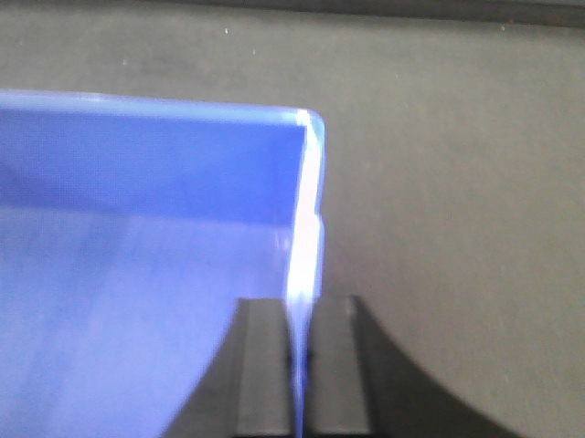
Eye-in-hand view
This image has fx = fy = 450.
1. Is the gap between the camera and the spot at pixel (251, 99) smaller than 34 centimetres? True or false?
False
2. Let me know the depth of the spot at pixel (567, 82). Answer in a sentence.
The image puts the spot at pixel (567, 82) at a depth of 73.3 centimetres.
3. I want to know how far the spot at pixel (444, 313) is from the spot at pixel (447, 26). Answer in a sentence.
The direct distance between the spot at pixel (444, 313) and the spot at pixel (447, 26) works out to 59.5 centimetres.
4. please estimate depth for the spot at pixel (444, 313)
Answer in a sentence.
The depth of the spot at pixel (444, 313) is 47.1 centimetres.
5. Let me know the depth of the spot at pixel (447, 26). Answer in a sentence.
The camera sees the spot at pixel (447, 26) at a depth of 84.8 centimetres.
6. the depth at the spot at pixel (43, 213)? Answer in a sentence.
Judging by eye, the spot at pixel (43, 213) is 52.5 centimetres from the camera.
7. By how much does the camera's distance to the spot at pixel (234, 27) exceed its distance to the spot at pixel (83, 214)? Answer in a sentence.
In this image, the spot at pixel (234, 27) is behind the spot at pixel (83, 214) by roughly 32.3 centimetres.
